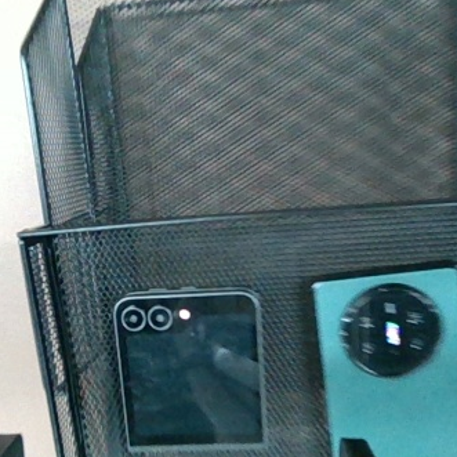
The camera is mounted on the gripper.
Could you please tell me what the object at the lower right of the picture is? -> It is a teal phone with a large, round black camera module.
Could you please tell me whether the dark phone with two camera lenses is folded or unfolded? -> It appears to be folded shut into a compact, squarish shape.
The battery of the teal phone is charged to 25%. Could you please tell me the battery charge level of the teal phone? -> 25%
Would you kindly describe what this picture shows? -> The picture shows a dark flip-style phone and a teal phone with a round camera module, both resting against a black wire mesh organiser.
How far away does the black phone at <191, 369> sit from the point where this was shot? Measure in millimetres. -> 266 millimeters
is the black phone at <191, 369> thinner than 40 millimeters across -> Nope
